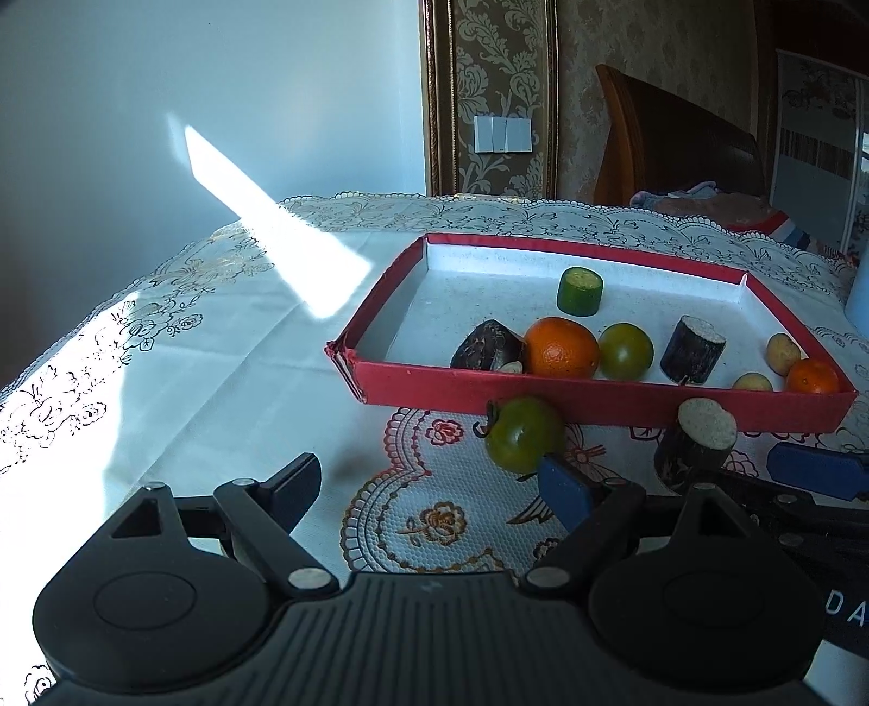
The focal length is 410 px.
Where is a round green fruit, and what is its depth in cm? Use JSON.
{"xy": [526, 430], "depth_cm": 16.0}
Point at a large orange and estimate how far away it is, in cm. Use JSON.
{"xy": [559, 346], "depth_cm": 19.6}
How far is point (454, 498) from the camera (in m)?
0.162
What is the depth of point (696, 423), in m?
0.146
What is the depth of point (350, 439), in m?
0.191
